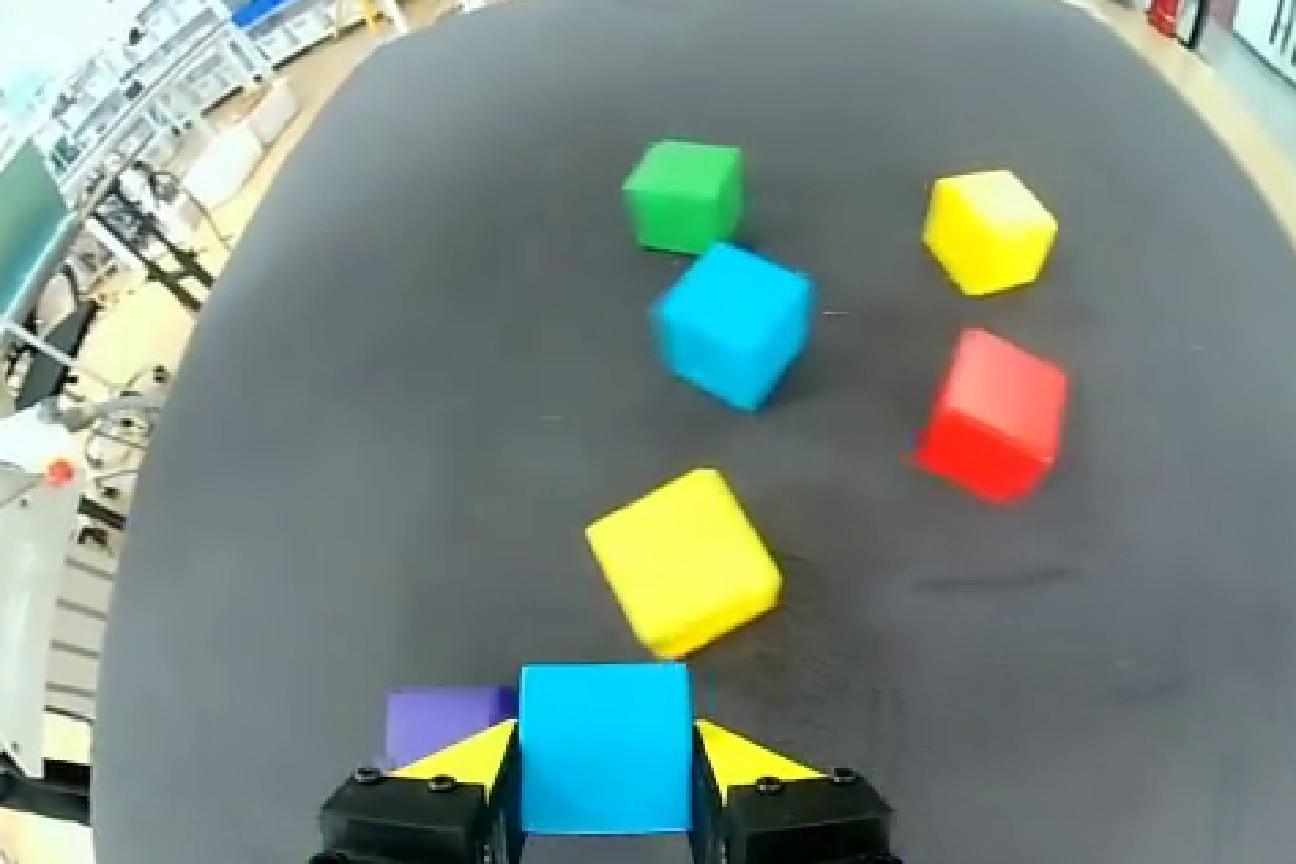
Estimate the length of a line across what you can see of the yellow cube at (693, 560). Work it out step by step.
Physical span: about 3.2 cm
Edges: (619, 600), (754, 528)
Span in the image = sqrt((754 - 619)^2 + (600 - 528)^2) = 153 px
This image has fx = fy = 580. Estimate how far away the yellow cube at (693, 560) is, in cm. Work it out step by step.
Distance = focal length * physical span / span in the image = 580 * 3.2 / 153 = 12.1 cm
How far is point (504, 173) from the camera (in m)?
0.23
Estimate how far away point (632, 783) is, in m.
0.09
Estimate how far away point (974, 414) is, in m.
0.12
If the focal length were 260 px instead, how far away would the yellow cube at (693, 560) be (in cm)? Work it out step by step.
Distance = focal length * physical span / span in the image = 260 * 3.2 / 153 = 5.4 cm
